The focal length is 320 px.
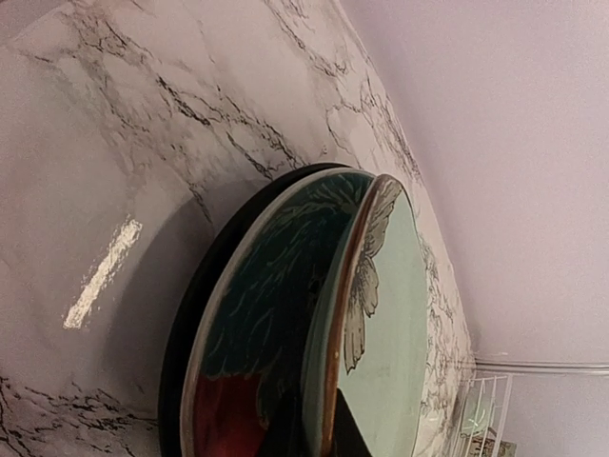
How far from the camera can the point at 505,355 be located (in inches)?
31.29

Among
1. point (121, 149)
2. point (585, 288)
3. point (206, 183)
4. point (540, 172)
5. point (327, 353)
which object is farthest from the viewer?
point (585, 288)

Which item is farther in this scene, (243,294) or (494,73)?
(494,73)

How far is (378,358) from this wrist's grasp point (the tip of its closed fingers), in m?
0.101

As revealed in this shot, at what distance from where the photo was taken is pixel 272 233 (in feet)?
0.333

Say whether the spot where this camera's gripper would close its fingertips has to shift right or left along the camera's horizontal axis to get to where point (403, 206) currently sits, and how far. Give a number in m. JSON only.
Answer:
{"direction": "right", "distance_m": 0.051}

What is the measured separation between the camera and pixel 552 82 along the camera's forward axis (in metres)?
0.234

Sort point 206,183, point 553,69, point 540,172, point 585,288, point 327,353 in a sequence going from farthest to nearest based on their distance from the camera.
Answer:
point 585,288 > point 540,172 > point 553,69 > point 206,183 > point 327,353

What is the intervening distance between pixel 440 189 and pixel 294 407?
0.393 m

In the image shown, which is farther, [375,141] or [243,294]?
[375,141]

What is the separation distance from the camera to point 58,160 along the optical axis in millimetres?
78

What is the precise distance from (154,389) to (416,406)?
184 mm

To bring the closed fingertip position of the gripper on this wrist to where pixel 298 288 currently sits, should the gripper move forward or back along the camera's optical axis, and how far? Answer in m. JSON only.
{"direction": "forward", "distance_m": 0.021}

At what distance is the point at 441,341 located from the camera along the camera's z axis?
17.27 inches

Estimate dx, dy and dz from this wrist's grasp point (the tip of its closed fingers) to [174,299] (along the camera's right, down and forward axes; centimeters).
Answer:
(-5.2, -2.9, 2.0)

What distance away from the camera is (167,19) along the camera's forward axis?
108 mm

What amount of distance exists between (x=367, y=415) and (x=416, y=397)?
6.0cm

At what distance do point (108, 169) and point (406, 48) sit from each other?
0.966ft

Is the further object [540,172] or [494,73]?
[540,172]

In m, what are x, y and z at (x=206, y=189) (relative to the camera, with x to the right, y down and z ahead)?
(-0.043, -0.019, 0.128)

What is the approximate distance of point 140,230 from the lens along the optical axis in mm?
103

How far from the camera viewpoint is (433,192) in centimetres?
41.3

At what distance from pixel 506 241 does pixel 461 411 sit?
383 millimetres

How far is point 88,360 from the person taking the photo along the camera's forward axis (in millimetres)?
83

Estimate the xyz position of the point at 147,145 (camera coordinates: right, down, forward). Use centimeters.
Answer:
(-6.0, -3.3, 10.5)

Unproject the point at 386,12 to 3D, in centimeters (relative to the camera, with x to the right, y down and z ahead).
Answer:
(7.3, -21.1, 25.0)

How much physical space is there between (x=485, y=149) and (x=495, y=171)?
0.125 feet
